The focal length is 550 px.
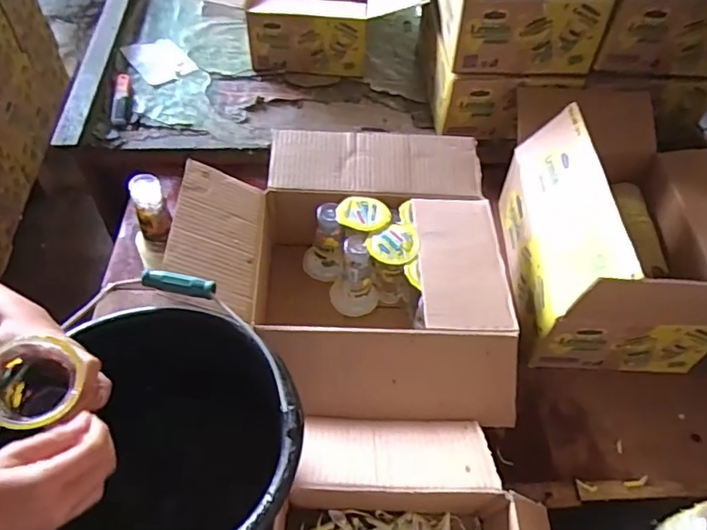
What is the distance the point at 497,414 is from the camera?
2.235ft

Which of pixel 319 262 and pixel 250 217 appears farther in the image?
pixel 319 262

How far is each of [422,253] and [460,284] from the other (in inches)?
2.66

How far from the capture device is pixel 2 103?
1.550 metres

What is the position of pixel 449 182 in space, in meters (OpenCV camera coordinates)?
(0.150, -0.129, 0.852)

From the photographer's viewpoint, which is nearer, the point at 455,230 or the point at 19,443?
the point at 19,443

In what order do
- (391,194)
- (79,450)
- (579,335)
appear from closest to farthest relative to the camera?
(79,450) → (579,335) → (391,194)

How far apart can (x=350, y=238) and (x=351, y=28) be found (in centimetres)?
49.7

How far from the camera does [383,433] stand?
0.661 m

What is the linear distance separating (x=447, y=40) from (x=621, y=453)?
28.13 inches

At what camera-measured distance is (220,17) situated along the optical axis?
1.245 meters

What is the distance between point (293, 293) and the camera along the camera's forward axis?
2.859 feet

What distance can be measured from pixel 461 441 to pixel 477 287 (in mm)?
201

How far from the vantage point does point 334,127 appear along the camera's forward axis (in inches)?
40.27

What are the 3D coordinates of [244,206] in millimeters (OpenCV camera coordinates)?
(-151, -82, 760)

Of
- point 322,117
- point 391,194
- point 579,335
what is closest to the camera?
point 579,335

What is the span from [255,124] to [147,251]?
13.35 inches

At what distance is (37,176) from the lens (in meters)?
1.727

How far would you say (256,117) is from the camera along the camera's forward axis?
1.053m

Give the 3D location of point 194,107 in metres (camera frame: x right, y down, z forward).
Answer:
(-0.311, -0.306, 1.069)

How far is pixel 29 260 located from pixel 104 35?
0.817m

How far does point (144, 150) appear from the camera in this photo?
99.3cm

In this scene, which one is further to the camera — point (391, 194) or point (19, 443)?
point (391, 194)
